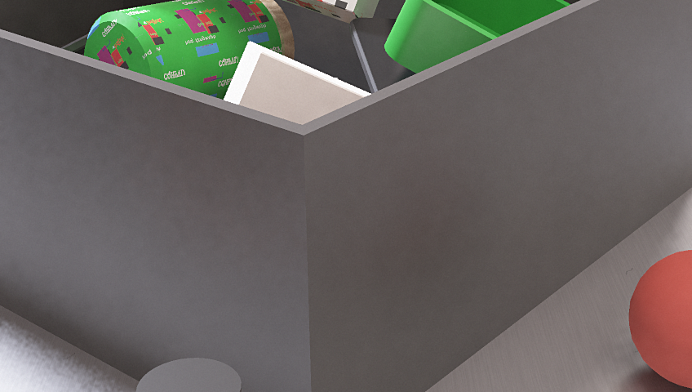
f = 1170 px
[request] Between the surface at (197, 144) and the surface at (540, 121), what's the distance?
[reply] Roughly 19.7 cm
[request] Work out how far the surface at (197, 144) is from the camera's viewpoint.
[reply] Roughly 50.7 cm
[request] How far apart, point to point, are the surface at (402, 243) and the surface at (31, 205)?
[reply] Roughly 20.7 cm
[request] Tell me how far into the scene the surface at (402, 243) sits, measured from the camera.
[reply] Roughly 54.0 cm
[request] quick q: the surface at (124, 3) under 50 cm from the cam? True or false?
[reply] False
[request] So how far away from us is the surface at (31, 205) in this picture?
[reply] Roughly 61.5 cm
